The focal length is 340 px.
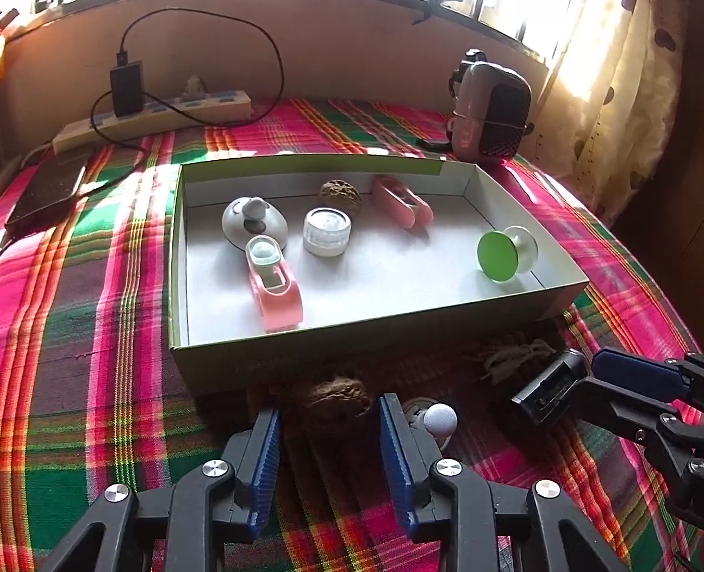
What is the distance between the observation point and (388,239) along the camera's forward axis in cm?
22.1

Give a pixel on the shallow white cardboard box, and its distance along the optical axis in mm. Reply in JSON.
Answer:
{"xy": [520, 297], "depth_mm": 155}

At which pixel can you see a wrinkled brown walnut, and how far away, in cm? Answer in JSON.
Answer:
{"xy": [335, 396], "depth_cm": 10.8}

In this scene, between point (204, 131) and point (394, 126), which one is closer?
point (204, 131)

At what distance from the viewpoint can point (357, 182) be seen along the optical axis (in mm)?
247

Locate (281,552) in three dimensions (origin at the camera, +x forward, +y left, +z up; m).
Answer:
(0.088, 0.023, -0.092)

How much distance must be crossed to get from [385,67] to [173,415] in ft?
1.912

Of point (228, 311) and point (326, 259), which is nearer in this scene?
point (228, 311)

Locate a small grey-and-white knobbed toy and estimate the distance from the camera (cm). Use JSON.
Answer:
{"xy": [433, 418], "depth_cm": 10.5}

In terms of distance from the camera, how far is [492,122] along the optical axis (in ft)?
1.089

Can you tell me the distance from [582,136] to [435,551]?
0.848 metres

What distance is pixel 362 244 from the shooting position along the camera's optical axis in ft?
0.692

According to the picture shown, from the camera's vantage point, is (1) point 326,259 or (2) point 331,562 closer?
(2) point 331,562

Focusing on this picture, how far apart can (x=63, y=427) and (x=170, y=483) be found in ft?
0.195

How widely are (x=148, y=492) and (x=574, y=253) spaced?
1.187 ft

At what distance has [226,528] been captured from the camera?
0.058 m

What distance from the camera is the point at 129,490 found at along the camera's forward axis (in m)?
0.056

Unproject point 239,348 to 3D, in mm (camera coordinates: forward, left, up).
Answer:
(107, 38, -21)

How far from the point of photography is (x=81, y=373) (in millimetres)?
115

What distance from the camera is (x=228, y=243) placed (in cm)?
18.9
